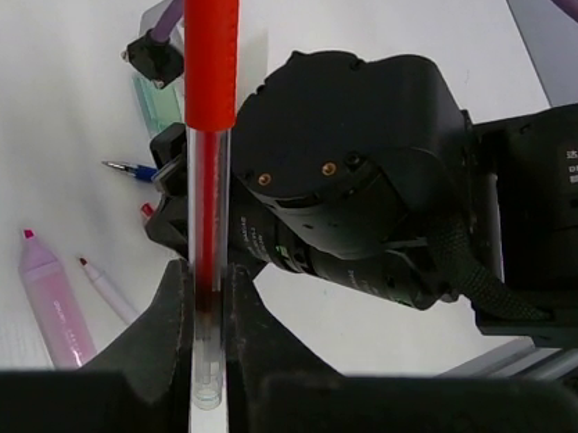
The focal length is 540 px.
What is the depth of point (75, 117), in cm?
38.1
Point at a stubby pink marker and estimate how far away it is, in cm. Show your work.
Location: (56, 307)
Edges: (32, 306), (71, 291)
Span in the image = √((71 - 32)² + (306 - 291)²) = 42 px
True span ≈ 2.4 cm
Depth = focal length · true span / span in the image = 540 · 2.4 / 42 = 30.9 cm
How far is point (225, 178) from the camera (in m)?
0.12
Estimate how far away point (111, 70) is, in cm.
40.8
